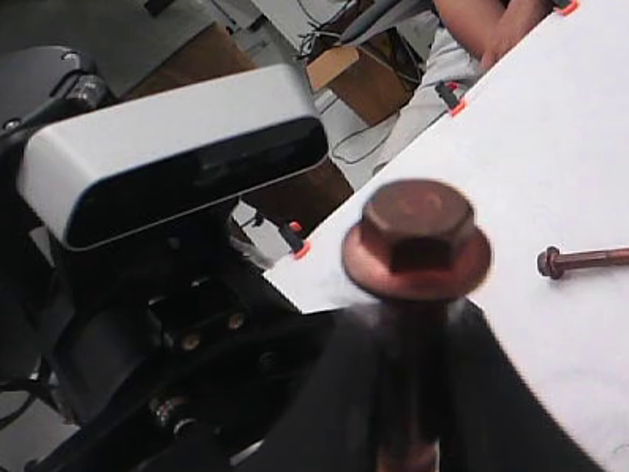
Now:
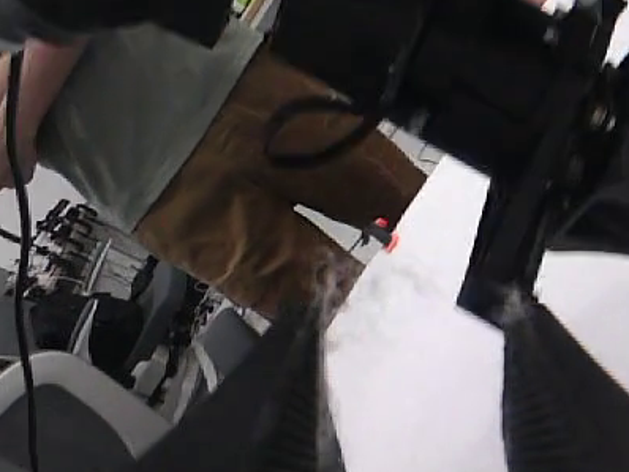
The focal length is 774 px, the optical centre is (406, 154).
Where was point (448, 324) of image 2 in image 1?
hidden
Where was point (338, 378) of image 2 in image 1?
hidden
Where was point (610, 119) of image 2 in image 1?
moved
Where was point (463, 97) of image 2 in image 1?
moved
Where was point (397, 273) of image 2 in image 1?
[302, 287]
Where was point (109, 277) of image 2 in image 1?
out of view
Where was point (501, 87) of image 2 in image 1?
moved
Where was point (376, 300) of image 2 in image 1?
hidden
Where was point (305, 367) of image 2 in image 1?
on the gripper
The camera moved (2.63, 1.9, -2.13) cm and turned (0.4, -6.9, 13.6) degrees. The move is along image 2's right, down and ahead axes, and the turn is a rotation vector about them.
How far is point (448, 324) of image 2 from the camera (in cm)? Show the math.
Same point in image 1: hidden, so can't triangulate
Estimated depth ≈ 53.7 cm
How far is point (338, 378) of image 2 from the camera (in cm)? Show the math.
Same point in image 1: hidden, so can't triangulate
Estimated depth ≈ 63.1 cm
